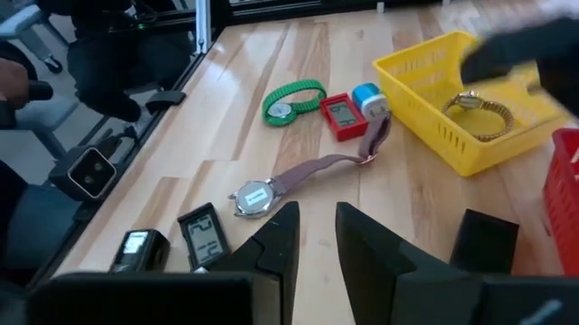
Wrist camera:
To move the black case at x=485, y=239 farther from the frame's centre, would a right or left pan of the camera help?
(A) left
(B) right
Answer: A
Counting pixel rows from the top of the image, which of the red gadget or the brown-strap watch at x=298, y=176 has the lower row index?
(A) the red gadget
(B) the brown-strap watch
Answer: A
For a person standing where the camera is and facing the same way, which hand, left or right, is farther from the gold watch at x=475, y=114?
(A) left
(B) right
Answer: A
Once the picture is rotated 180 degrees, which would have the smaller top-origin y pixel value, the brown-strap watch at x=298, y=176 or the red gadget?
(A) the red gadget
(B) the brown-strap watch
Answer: B
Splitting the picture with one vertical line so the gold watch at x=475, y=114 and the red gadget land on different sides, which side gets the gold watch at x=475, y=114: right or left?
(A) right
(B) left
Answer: A
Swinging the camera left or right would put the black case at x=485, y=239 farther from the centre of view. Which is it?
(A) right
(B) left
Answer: B
